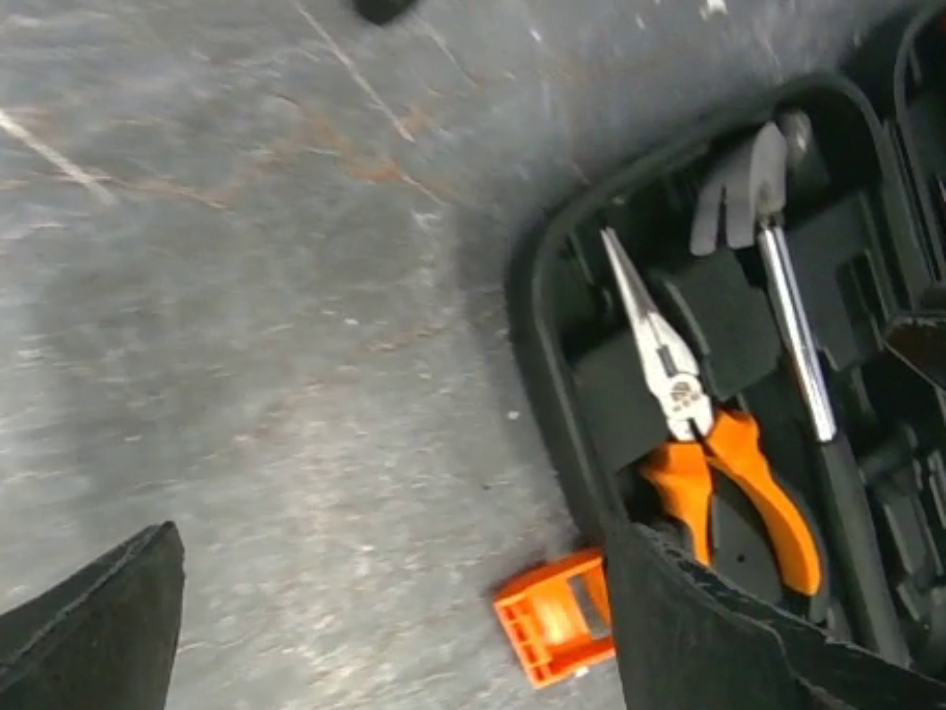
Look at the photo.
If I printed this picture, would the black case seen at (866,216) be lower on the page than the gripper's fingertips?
No.

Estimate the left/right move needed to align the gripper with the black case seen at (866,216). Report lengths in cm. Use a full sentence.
I need to move sideways to line up with the black case seen at (866,216), and the move is 15.8 centimetres right.

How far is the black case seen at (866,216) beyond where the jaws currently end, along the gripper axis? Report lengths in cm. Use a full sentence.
In the gripper's forward direction, the gap from the tips to the black case seen at (866,216) measures 16.7 centimetres.

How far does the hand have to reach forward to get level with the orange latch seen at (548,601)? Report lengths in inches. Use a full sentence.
The axial distance from the jaws to the orange latch seen at (548,601) is 2.6 inches.

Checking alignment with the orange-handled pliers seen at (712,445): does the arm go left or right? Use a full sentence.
For alignment with the orange-handled pliers seen at (712,445), the direction of travel is right.

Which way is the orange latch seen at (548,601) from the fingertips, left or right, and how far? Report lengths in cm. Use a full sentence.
In the left-right direction, the orange latch seen at (548,601) is displaced from the claw by 5.0 centimetres right.

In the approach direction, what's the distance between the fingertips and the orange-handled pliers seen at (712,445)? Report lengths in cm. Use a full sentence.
Depth-wise, along the approach, the orange-handled pliers seen at (712,445) lies in front of the fingers by 10.2 centimetres.

